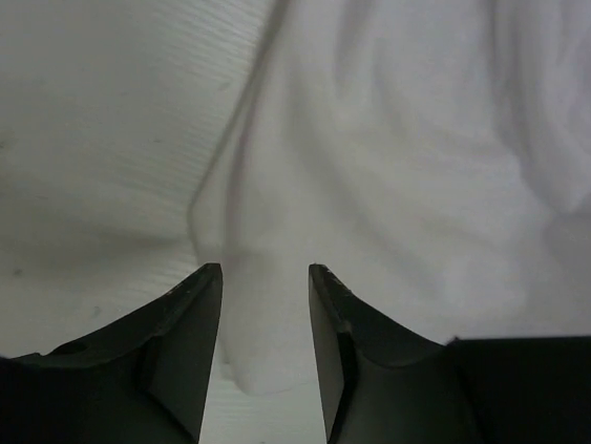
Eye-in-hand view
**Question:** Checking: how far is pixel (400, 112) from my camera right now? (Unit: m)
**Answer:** approx. 0.188m

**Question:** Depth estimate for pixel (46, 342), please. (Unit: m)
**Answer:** approx. 0.153m

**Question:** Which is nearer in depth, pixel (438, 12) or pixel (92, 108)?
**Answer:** pixel (92, 108)

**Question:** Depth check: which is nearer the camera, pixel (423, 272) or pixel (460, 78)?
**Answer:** pixel (460, 78)

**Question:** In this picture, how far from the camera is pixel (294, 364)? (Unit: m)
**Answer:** approx. 0.208m

